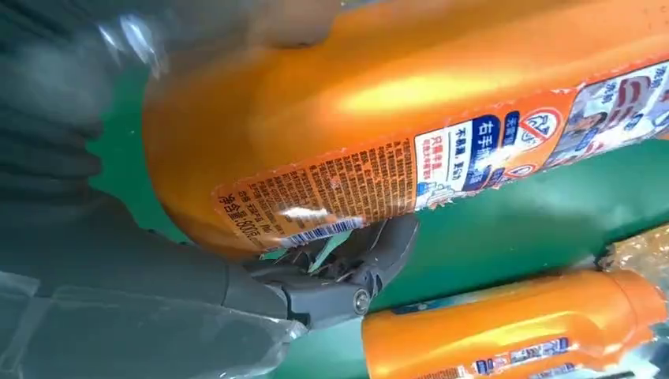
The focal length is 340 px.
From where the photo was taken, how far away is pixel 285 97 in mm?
88

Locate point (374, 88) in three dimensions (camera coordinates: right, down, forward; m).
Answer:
(0.010, -0.027, 0.089)

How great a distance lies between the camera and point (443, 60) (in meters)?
0.09

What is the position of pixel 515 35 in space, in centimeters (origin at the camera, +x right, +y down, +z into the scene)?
(4.7, -4.1, 8.9)

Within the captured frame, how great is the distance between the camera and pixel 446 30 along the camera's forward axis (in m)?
0.09

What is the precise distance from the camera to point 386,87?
0.09m

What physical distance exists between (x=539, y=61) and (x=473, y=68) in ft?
0.06

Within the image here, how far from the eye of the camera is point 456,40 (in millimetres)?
89

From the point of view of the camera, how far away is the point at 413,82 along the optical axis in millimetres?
90

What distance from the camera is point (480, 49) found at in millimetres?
89

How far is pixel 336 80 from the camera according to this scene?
88mm

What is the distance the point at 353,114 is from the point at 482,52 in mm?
38

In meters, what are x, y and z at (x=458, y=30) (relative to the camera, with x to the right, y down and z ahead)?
(0.032, -0.042, 0.088)

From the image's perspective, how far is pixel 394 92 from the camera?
9.0 centimetres
